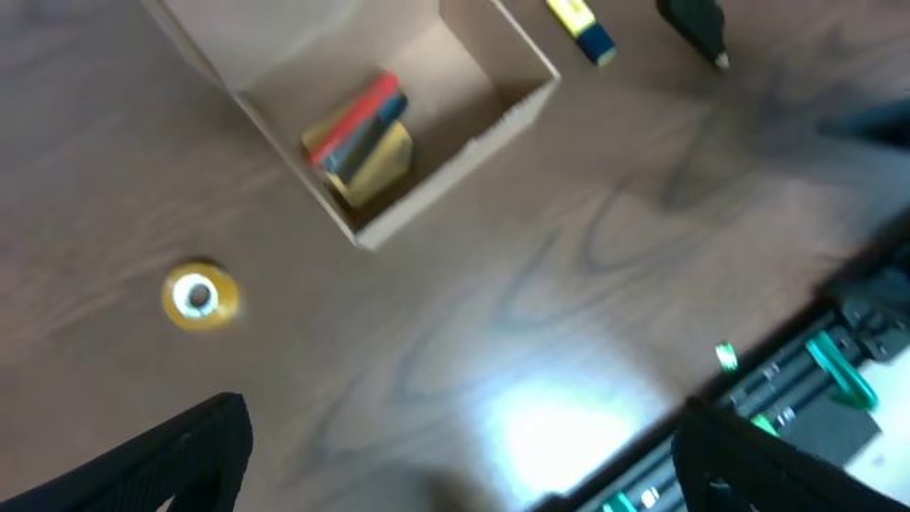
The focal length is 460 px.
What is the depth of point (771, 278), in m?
0.436
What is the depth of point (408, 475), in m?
0.409
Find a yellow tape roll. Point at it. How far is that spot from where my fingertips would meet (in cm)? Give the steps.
Where the fingertips would meet: pixel (453, 419), depth ≈ 9.5 cm
Yellow tape roll: pixel (201, 292), depth ≈ 40.6 cm
Forward = object depth − fingertip depth = 40.6 − 9.5 = 31.1 cm
Right of the fingertips ≈ -22.6 cm
Down from the fingertips ≈ -0.2 cm
Straight-line distance = √(forward² + right² + down²) = √(31.1² + (-22.6)² + (-0.2)²) = 38.4 cm
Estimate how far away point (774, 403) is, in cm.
41.3
